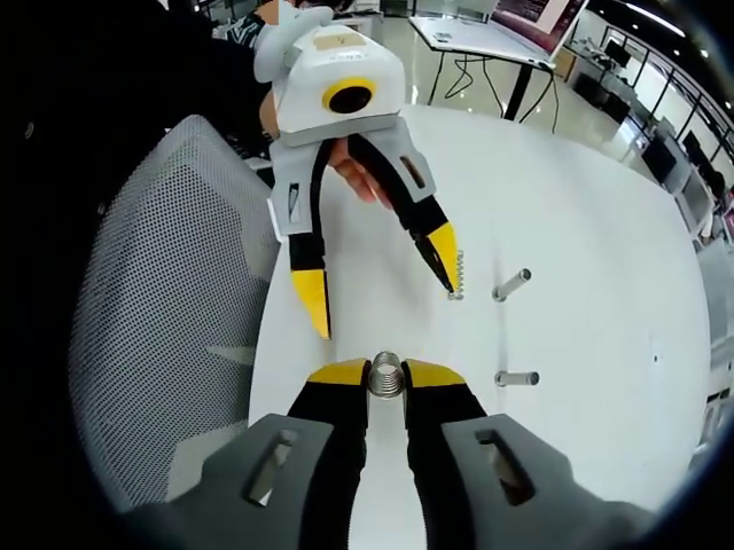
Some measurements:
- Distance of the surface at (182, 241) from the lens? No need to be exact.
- 7 in
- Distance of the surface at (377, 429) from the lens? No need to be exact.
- 7 in
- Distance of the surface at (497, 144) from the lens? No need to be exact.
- 14 in
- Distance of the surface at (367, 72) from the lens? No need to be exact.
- 3 in
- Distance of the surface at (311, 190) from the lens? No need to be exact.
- 6 in
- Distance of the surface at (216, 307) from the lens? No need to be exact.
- 8 in
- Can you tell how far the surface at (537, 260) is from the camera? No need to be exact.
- 10 in
